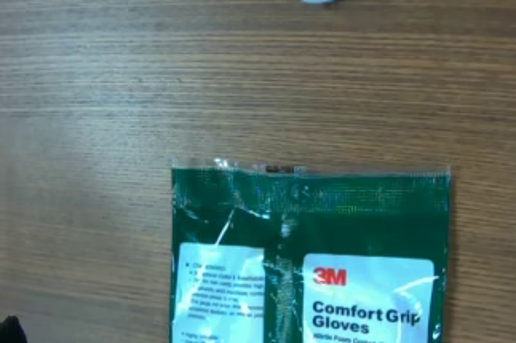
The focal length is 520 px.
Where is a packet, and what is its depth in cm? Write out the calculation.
Location: (310, 251)
Opposite edges: (171, 305), (441, 309)
Span in the image = √((441 − 171)² + (309 − 305)²) = 270 px
Real span ≈ 13.6 cm
Distance from the camera = focal length × real span / span in the image = 520 × 13.6 / 270 = 26.2 cm
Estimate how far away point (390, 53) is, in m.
0.251
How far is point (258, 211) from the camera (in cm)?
26.0
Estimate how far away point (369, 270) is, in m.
0.239
